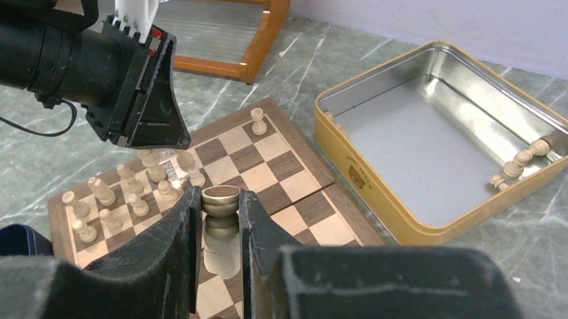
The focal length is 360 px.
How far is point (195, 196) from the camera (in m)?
0.140
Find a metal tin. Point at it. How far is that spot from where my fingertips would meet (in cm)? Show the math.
Where the fingertips would meet: at (223, 199), depth ≈ 14.9 cm
Metal tin: at (426, 122), depth ≈ 41.7 cm
Ahead = object depth - fingertip depth = 41.7 - 14.9 = 26.8 cm
Right of the fingertips ≈ 22.5 cm
Down from the fingertips ≈ -5.5 cm
Distance = sqrt(ahead^2 + right^2 + down^2) = sqrt(26.8^2 + 22.5^2 + (-5.5)^2) = 35.4 cm
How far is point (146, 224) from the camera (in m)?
0.369
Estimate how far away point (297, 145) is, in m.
0.398
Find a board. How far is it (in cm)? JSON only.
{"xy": [268, 163], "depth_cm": 38.9}
